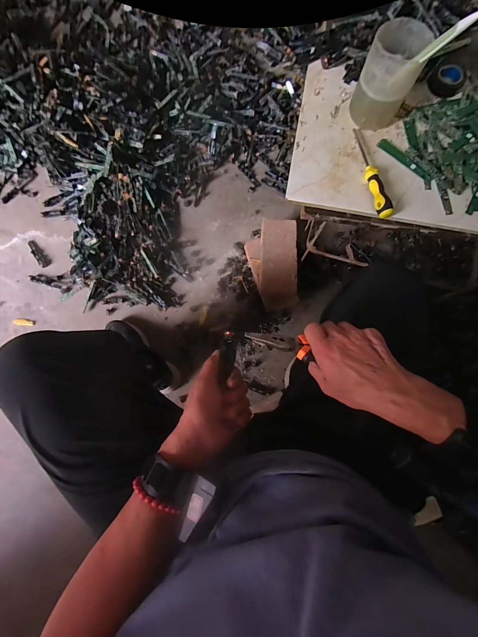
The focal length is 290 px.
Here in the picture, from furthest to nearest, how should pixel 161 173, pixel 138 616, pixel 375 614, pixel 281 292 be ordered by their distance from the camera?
pixel 161 173, pixel 281 292, pixel 138 616, pixel 375 614

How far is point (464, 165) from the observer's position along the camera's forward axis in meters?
0.43

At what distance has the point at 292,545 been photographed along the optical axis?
10.00 inches

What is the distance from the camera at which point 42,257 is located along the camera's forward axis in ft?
2.74

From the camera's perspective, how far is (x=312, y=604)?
0.21 m

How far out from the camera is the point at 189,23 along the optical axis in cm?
94.6

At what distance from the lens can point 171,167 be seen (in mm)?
875

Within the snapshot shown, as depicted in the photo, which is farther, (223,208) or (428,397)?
(223,208)

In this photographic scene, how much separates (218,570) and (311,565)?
3.24 inches

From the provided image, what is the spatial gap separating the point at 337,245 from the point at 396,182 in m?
0.43

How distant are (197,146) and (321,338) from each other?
32.65 inches

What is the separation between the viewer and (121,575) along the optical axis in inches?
10.33

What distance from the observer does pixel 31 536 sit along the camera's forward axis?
730 mm

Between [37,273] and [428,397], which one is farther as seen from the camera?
[37,273]

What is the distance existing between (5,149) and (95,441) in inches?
37.29

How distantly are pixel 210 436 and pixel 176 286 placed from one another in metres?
0.59

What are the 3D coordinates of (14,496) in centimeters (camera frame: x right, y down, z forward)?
(-57.1, 45.2, 72.6)

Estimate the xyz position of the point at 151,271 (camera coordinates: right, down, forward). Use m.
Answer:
(-0.253, -0.135, 0.822)

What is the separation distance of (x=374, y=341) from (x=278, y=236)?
53.7 centimetres

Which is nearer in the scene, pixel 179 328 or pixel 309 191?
pixel 309 191

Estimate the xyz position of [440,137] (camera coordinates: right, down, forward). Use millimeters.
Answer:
(312, -281, 441)

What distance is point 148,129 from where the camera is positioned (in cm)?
83.9

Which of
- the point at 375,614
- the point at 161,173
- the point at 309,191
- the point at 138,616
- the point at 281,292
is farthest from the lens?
the point at 161,173
